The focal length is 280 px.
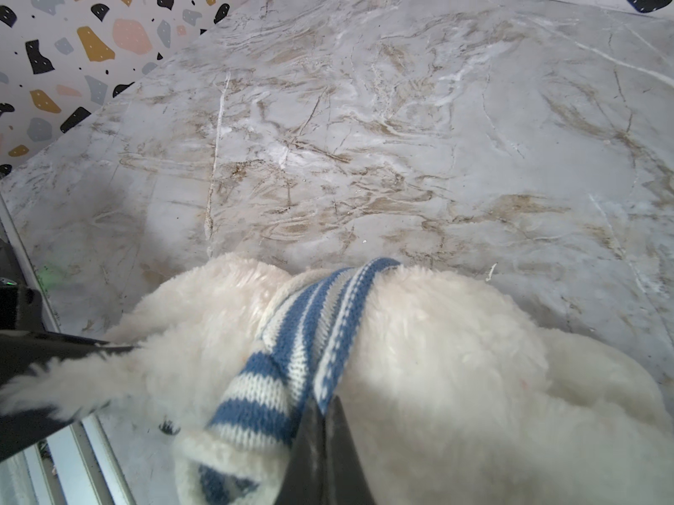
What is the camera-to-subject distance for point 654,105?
30.1 centimetres

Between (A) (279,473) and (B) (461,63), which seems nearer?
(A) (279,473)

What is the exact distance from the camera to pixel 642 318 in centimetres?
21.8

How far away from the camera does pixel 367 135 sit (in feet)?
1.113

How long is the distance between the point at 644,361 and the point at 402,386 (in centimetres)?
21.0

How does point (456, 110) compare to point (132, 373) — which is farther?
point (456, 110)

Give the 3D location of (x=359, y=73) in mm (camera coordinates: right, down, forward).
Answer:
(30, -233, 395)

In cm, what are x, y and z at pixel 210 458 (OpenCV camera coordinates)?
(-3.9, 6.0, 8.6)

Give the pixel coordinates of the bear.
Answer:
(450, 349)

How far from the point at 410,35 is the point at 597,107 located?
0.822 feet

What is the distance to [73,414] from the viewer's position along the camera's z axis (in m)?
0.103

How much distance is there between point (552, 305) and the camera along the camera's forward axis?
0.229 m

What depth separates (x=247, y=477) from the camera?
8.4 centimetres

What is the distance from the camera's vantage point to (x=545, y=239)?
253 mm

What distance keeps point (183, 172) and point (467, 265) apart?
0.348 m

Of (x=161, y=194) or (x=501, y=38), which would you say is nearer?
(x=161, y=194)

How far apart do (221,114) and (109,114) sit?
215 mm

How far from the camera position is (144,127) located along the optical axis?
0.415 m
